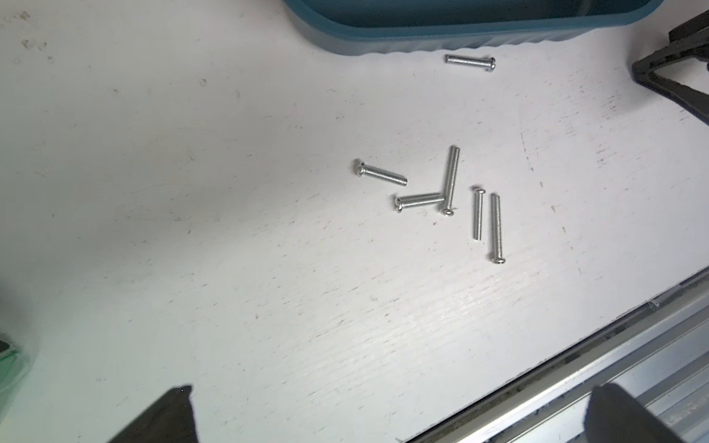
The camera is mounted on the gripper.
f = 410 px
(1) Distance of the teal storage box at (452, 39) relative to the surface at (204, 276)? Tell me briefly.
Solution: Just about 189 mm.
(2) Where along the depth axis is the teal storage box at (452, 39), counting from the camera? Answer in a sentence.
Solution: That's 201 mm.
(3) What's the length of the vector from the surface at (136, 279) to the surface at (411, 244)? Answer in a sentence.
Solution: They're about 161 mm apart.
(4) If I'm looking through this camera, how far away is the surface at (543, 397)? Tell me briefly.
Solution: Close to 285 mm.
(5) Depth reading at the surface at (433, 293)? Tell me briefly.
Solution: Roughly 272 mm.
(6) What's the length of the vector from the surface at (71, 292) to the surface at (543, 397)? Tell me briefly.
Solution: Around 298 mm.
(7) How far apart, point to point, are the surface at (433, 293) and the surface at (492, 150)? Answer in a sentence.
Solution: It comes to 99 mm.
